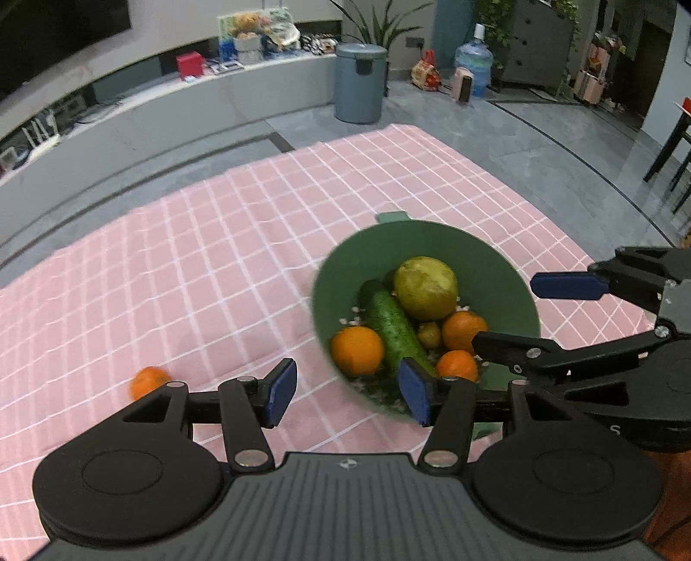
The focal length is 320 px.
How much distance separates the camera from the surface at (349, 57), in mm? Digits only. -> 1193
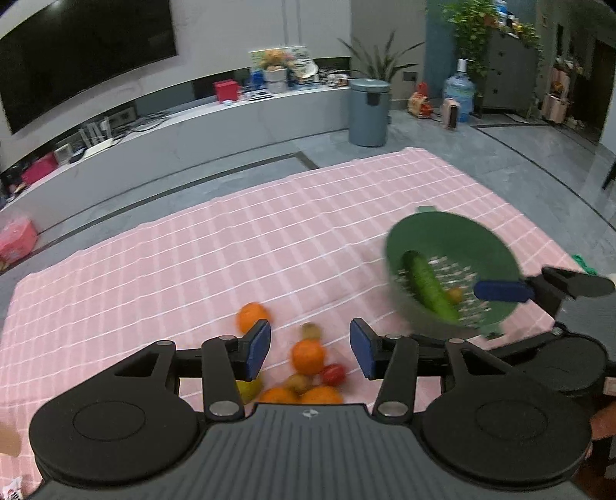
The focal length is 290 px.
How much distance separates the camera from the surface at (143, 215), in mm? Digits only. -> 1299
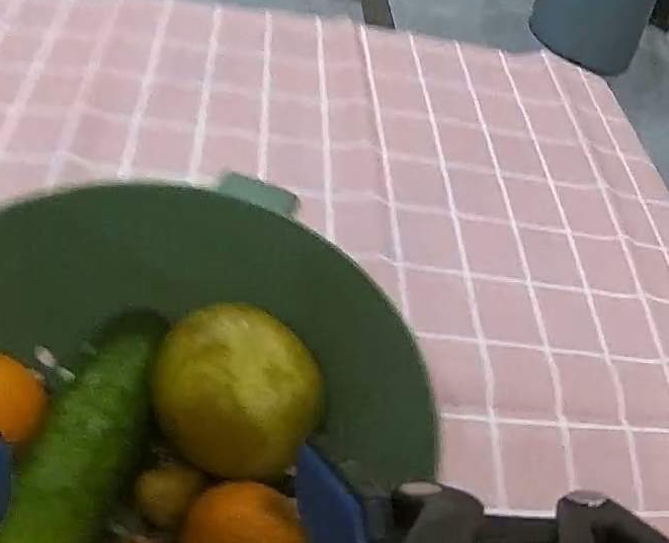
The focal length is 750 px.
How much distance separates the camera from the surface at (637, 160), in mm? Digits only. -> 531
